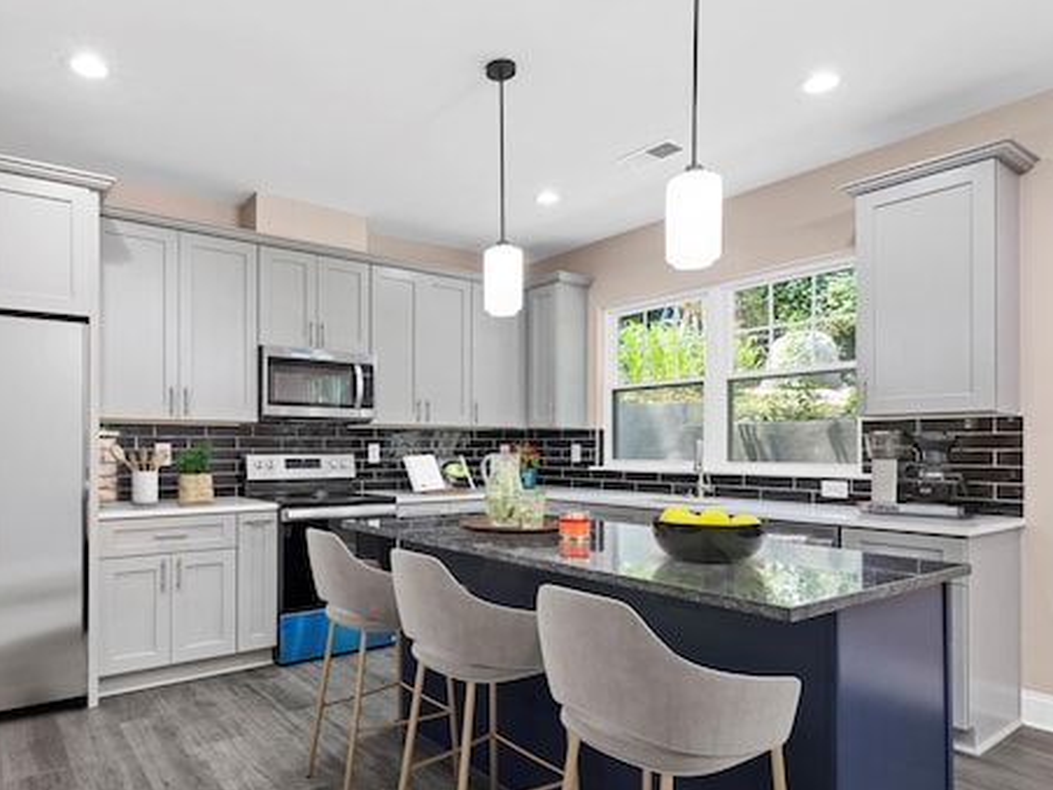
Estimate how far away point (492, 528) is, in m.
2.470
